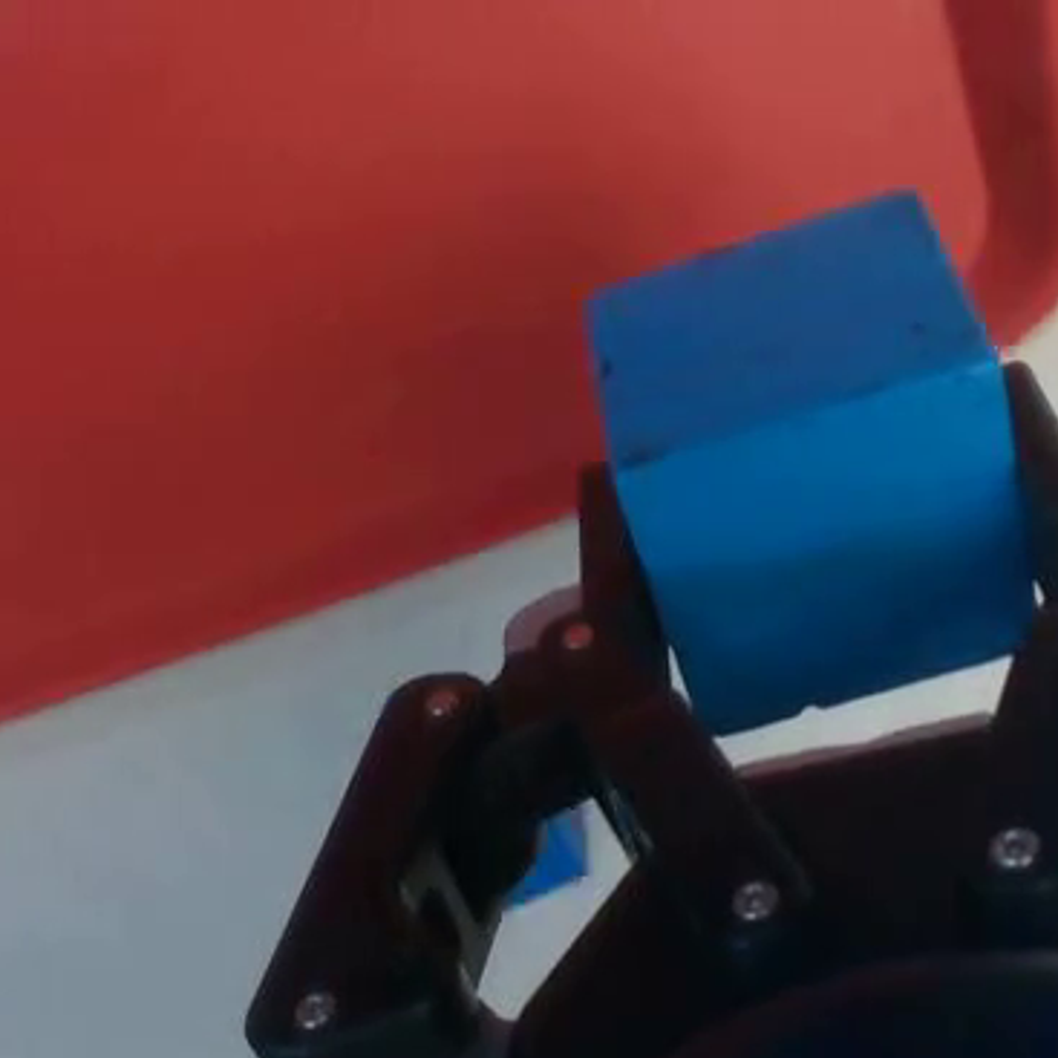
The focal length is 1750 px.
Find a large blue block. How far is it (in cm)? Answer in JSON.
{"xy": [820, 459], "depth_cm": 19.5}
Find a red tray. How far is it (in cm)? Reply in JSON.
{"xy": [229, 318], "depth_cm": 35.5}
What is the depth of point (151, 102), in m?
0.328
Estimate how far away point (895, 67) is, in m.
0.332
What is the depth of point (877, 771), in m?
0.159
